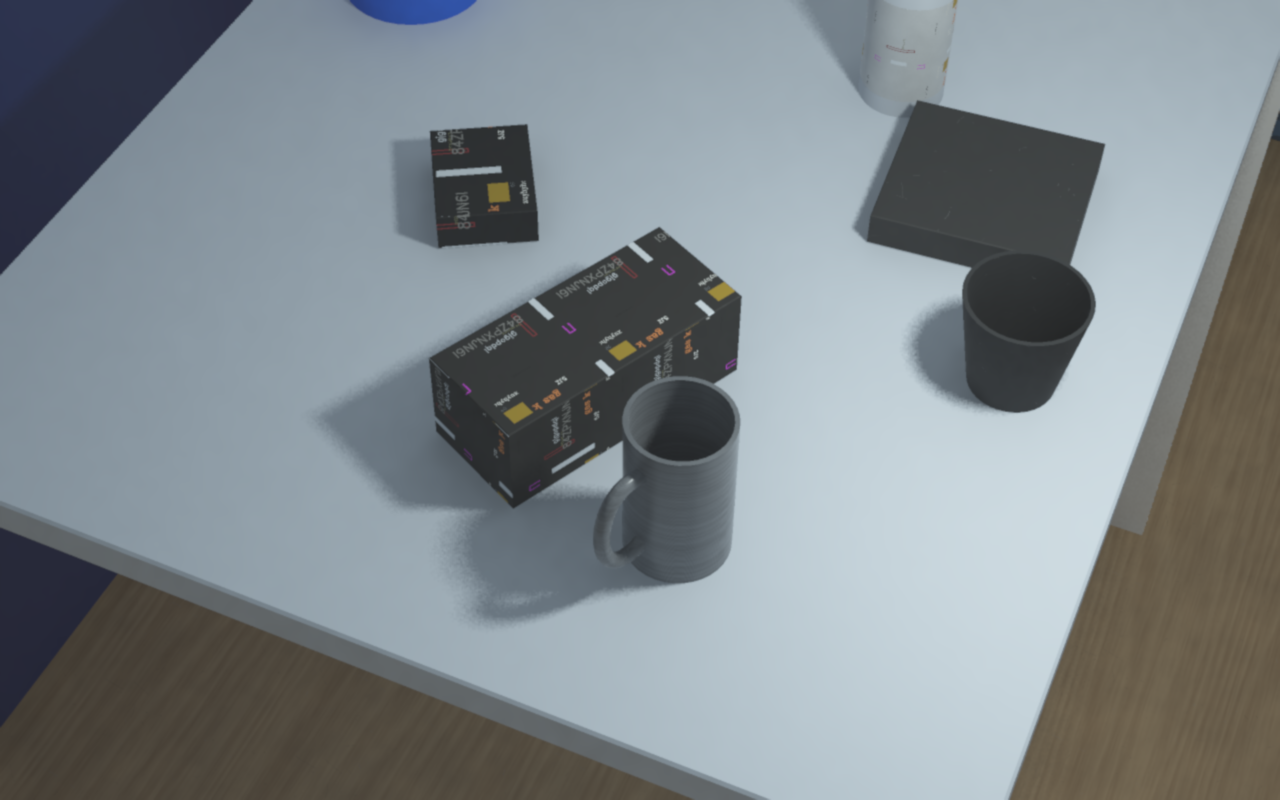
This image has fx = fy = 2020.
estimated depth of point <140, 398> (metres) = 1.31
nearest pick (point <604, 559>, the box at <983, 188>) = point <604, 559>
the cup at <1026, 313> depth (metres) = 1.32
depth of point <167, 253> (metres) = 1.40
